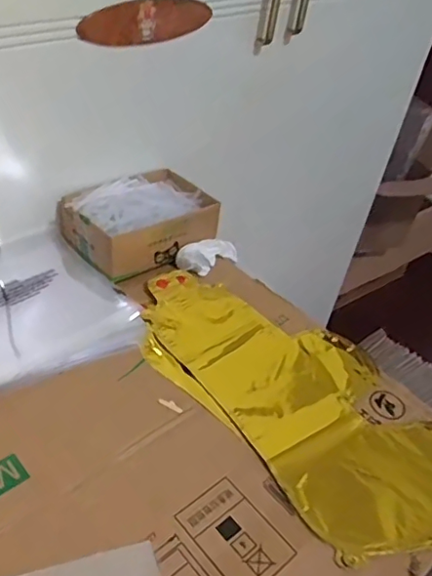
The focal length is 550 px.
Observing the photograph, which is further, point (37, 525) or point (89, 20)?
point (89, 20)

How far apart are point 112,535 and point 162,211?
1.402ft

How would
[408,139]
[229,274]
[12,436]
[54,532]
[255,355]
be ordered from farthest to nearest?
[408,139]
[229,274]
[255,355]
[12,436]
[54,532]

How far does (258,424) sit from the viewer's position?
1.883 feet

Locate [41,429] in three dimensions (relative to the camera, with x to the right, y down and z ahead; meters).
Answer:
(-0.174, 0.141, 0.527)

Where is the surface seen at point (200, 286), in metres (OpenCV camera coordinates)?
(-0.023, -0.001, 0.738)

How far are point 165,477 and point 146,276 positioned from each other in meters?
0.30

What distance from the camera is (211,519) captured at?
0.49 m

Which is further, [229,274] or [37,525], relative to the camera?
[229,274]

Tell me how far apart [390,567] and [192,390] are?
24.7 centimetres

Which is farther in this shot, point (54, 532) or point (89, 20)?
point (89, 20)

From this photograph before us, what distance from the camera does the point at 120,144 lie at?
4.299 feet

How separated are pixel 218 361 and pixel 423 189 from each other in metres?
1.51

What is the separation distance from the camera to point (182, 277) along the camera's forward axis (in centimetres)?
74.2

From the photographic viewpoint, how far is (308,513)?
0.51 metres

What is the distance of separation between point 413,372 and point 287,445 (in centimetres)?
60.7

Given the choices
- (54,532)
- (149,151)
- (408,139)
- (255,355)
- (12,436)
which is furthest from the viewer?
(408,139)

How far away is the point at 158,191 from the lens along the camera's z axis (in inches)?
30.58

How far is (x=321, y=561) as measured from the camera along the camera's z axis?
1.562 feet

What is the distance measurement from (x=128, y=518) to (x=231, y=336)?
258 mm

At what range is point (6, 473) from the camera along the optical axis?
0.48m

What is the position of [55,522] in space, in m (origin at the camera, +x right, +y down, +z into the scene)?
(-0.141, 0.206, 0.462)

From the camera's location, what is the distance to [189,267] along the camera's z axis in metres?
0.75
